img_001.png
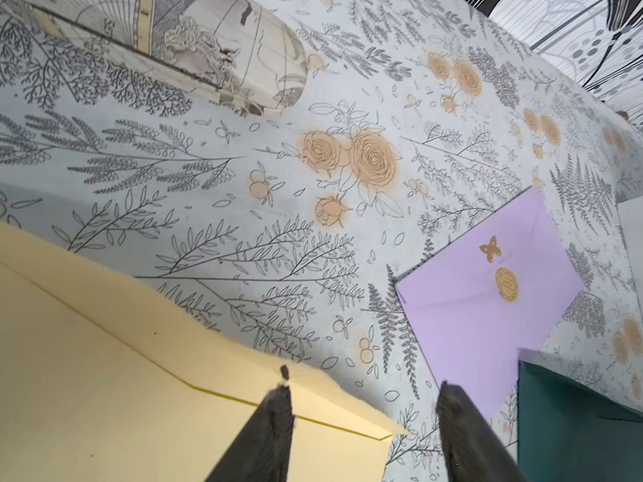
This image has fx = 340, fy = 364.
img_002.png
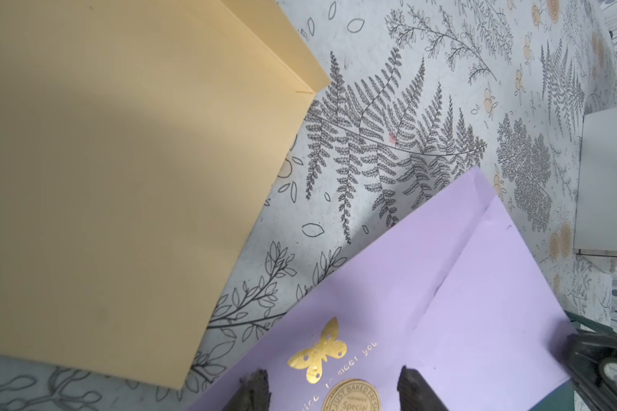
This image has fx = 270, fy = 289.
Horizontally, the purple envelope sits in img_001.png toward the right.
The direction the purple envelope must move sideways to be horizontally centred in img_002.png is left.
